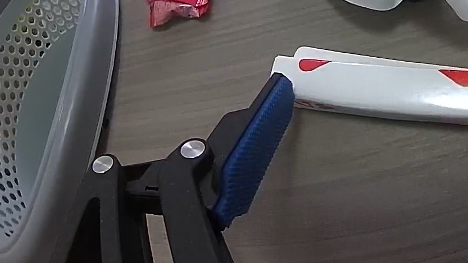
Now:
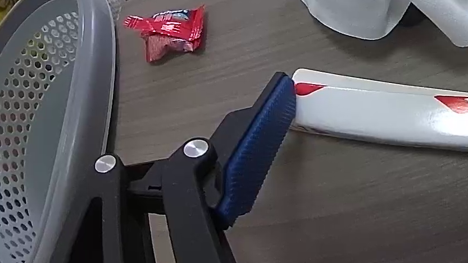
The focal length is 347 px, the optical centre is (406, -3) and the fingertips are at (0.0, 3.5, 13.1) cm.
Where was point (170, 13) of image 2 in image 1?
out of view
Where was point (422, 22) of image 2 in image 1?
out of view
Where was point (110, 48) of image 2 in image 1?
[113, 14]
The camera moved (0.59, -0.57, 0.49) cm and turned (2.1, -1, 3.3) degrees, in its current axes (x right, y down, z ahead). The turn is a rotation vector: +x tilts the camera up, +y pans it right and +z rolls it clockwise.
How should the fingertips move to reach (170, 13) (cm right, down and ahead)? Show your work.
In image 1: out of view, so can't triangulate
Depth ≈ 14.9 cm
Right of the camera ≈ -12.2 cm
Down from the camera ≈ 0.9 cm
From the fingertips = (right, down, depth) − fingertips = (-12.2, 0.9, 14.9) − (0.0, 3.5, 13.1) = (-12.2, -2.6, 1.8) cm
If I closed now, would that point be between the fingertips? no
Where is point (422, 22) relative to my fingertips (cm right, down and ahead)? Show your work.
In image 1: out of view, so can't triangulate
Depth ≈ 15.2 cm
Right of the camera = (x − centre x) × depth ÷ focal length = (422 − 406) × 15.2 ÷ 347 = 0.7 cm
Down from the camera = (y − centre y) × depth ÷ focal length = (22 − (-3)) × 15.2 ÷ 347 = 1.1 cm
From the fingertips = (right, down, depth) − fingertips = (0.7, 1.1, 15.2) − (0.0, 3.5, 13.1) = (0.7, -2.4, 2.1) cm
If I closed now, would that point be between the fingertips? no
